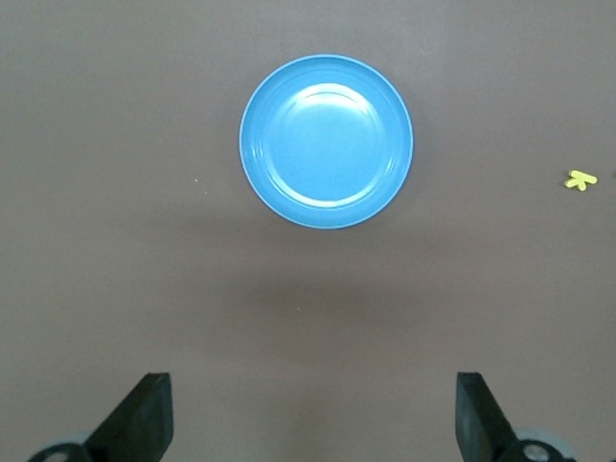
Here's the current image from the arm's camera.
The approach-axis offset between the TCP and the blue plate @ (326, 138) is 411 millimetres.
To face the blue plate head-on, the arm should shift in its camera frame up.
